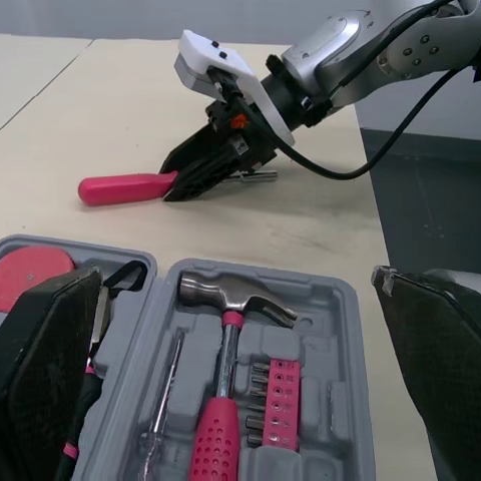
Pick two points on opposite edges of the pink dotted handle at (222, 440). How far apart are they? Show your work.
Physical size ≈ 2.1 cm
Edge pixels: (195, 438), (239, 442)
Size in the image = √((239 - 195)² + (442 - 438)²) = 44 px
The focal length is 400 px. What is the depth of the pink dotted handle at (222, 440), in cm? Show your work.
Distance = focal length × physical size / size in the image = 400 × 2.1 / 44 = 19.1 cm
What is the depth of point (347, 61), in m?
0.269
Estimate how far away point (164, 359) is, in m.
0.218
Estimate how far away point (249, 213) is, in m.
0.326
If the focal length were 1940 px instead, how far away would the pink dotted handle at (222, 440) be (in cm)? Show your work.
Distance = focal length × physical size / size in the image = 1940 × 2.1 / 44 = 92.6 cm
